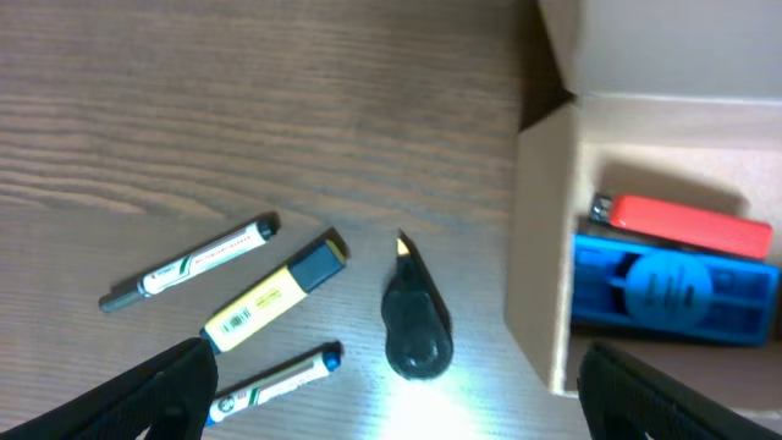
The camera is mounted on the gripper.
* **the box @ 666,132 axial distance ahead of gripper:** 16.3 centimetres
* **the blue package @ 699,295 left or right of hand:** right
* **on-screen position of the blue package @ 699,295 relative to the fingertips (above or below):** above
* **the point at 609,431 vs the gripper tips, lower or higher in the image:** lower
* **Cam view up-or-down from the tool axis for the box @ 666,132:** up
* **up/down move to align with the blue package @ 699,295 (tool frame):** 7.6 centimetres down
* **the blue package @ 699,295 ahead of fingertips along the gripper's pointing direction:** 12.8 centimetres
